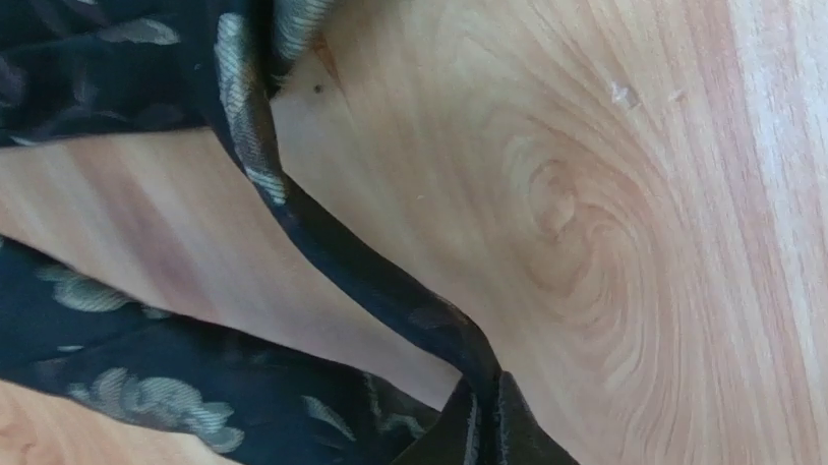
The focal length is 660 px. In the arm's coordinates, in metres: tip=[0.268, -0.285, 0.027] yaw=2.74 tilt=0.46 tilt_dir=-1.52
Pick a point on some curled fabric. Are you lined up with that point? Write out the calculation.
Curled fabric: at (30, 40)
Spot straight below the gripper: (504, 355)
Gap right in the image ≈ -0.102 m
Gap up in the image ≈ 0.071 m
Image right, in the arm's axes = (cos(yaw), sin(yaw)) = (cos(2.74), sin(2.74)) = (-0.920, 0.391)
Image up, in the arm's axes = (-sin(yaw), cos(yaw)) = (-0.391, -0.920)
Move = gap right · image right + gap up · image up = -0.102 · (-0.920, 0.391) + 0.071 · (-0.391, -0.920) = (0.066, -0.105) m
Target = tip + move = (0.268, -0.285) + (0.066, -0.105) = (0.334, -0.390) m
Distance to move = √(0.066² + (-0.105)²) = 0.124 m
Lined up (within 0.02 m)? 0.124 ≥ 0.02, so no
